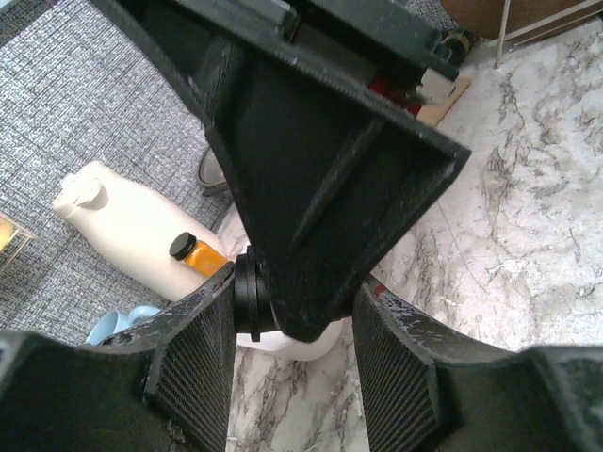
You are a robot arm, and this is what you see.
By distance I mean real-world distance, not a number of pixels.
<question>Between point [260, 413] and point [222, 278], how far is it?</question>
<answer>approx 33.8 centimeters</answer>
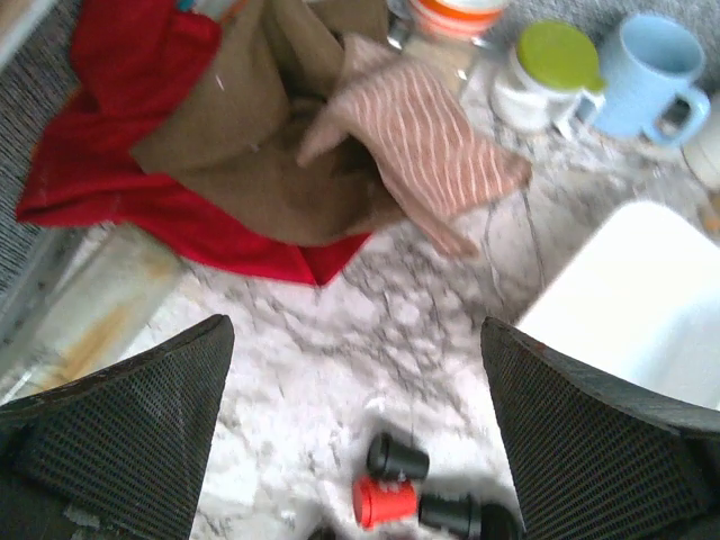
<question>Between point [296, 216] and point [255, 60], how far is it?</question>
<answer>approx 12.6 centimeters</answer>
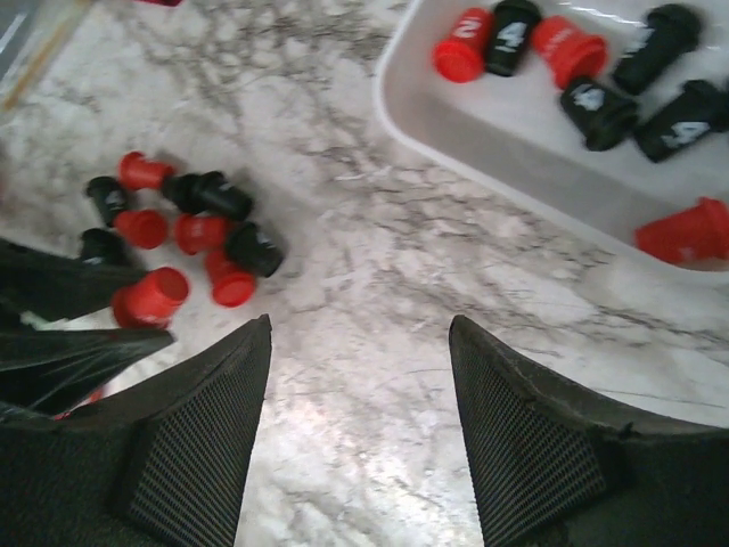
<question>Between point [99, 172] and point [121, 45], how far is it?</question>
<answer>approx 14.0 centimeters</answer>
